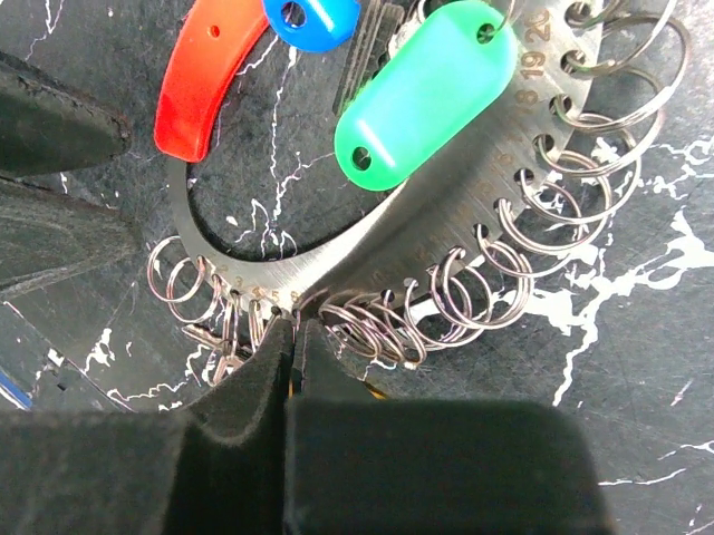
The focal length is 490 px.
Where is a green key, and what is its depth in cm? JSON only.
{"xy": [444, 77], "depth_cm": 10.0}
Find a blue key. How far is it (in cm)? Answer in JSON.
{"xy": [326, 30], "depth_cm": 10.8}
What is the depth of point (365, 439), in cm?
3.2
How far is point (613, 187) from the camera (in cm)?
10.6
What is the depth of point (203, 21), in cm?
12.0
